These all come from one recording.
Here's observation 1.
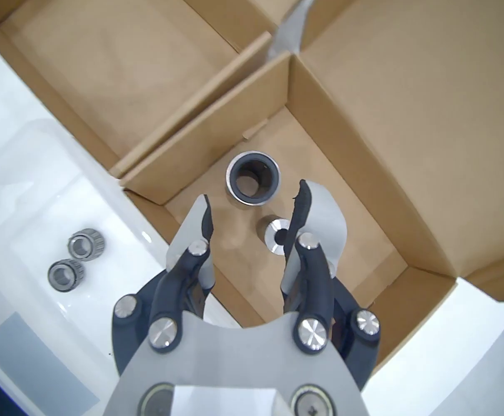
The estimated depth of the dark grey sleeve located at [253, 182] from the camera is 0.246 m.
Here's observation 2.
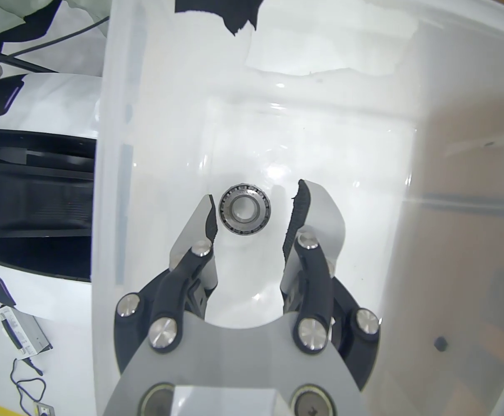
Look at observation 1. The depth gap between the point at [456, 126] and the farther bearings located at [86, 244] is 0.065 m.
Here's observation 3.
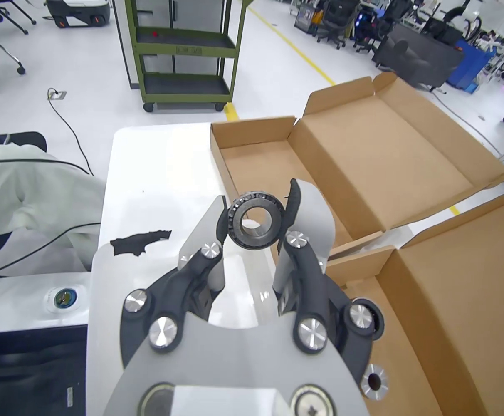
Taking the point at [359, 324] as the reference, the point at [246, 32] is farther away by 2.427 m.
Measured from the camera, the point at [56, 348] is 0.461 m away.
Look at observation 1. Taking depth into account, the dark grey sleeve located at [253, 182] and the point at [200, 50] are 0.178 m apart.
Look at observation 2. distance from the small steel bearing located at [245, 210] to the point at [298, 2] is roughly 0.169 m
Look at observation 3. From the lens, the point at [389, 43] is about 2.405 m away.
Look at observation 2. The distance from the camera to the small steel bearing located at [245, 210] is 0.146 m.
